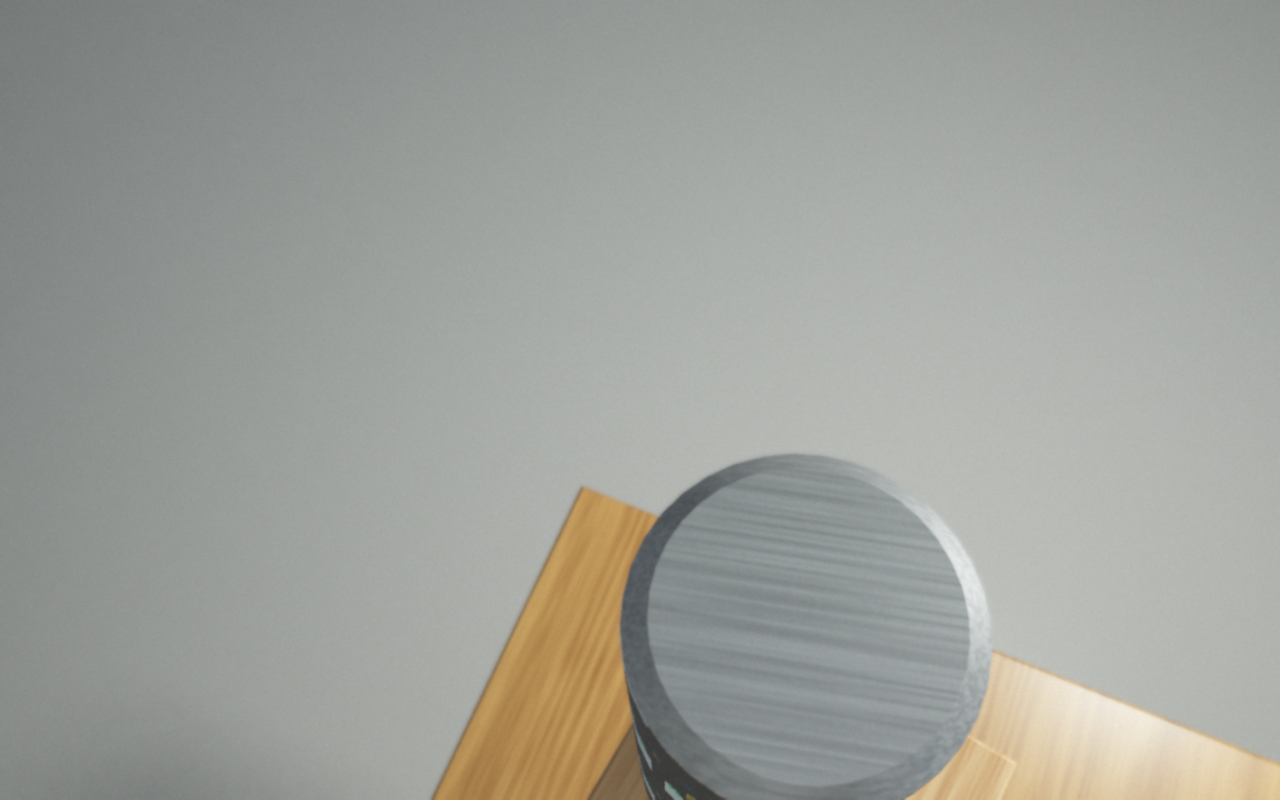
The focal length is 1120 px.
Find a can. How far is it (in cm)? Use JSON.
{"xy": [801, 637], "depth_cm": 15.6}
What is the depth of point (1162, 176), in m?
1.416
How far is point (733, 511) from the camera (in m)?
0.164
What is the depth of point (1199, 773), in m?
0.530
